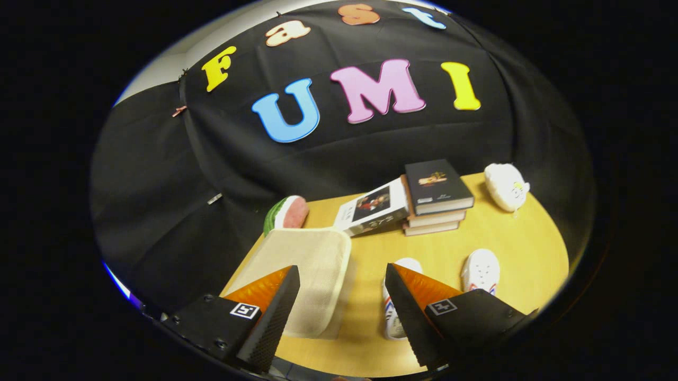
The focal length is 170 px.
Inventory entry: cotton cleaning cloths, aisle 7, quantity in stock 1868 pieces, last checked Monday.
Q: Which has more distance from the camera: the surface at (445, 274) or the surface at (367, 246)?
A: surface at (367, 246)
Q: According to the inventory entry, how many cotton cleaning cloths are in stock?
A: There are 1868 pieces in stock.
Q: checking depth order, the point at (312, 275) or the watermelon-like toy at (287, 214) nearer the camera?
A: point at (312, 275)
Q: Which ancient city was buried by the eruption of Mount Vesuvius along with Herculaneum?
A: Pompeii
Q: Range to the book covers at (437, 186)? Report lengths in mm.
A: 466
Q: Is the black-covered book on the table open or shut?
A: The black-covered book is shut.
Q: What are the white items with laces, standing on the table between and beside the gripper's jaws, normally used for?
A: Wearing on the feet
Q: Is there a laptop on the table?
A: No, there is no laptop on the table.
